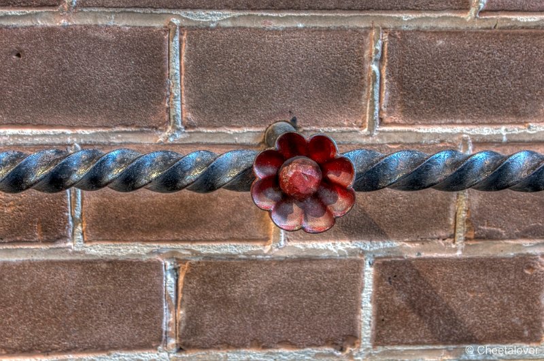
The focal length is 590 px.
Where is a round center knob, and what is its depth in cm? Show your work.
Position in the image: (300, 177)
Opposite edges: (282, 190), (318, 164)
Size in pixels = √((318 − 282)² + (190 − 164)²) = 44 px
Real size ≈ 2.0 cm
Distance from the camera = focal length × real size / size in pixels = 590 × 2.0 / 44 = 26.8 cm
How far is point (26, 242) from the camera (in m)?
0.363
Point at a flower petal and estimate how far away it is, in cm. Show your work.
Position in the image: (336, 198)
Opposite edges: (319, 187), (351, 207)
Size in pixels = √((351 − 319)² + (207 − 187)²) = 38 px
Real size ≈ 1.8 cm
Distance from the camera = focal length × real size / size in pixels = 590 × 1.8 / 38 = 27.9 cm
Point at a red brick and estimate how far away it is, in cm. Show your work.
Position in the image: (173, 213)
Opposite edges: (83, 211), (266, 214)
Size in pixels = √((266 − 83)² + (214 − 211)²) = 183 px
Real size ≈ 11.4 cm
Distance from the camera = focal length × real size / size in pixels = 590 × 11.4 / 183 = 36.8 cm
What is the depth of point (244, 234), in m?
0.369
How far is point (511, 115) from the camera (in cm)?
36.1
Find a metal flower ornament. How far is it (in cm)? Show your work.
Position in the image: (304, 182)
Opposite edges: (253, 164), (354, 201)
Size in pixels = √((354 − 253)² + (201 − 164)²) = 108 px
Real size ≈ 5.1 cm
Distance from the camera = focal length × real size / size in pixels = 590 × 5.1 / 108 = 27.9 cm
